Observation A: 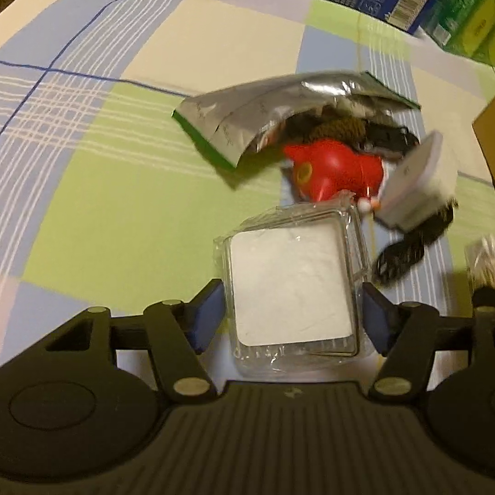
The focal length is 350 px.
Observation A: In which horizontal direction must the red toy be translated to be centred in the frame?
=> Left.
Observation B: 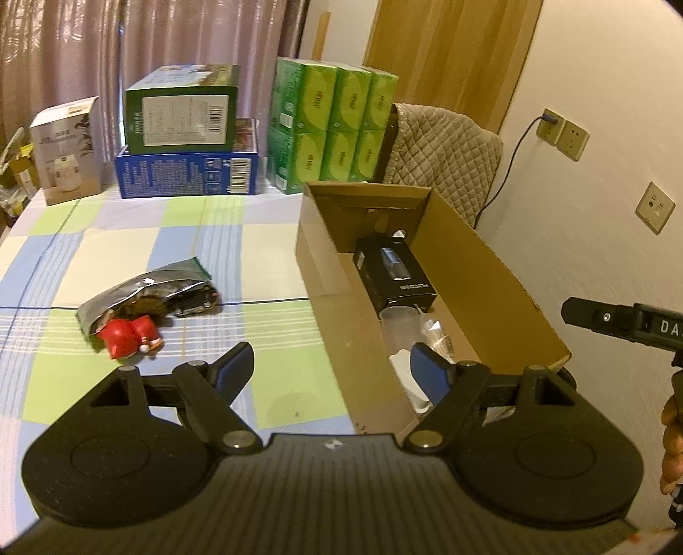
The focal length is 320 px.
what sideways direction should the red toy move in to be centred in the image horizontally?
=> Right.
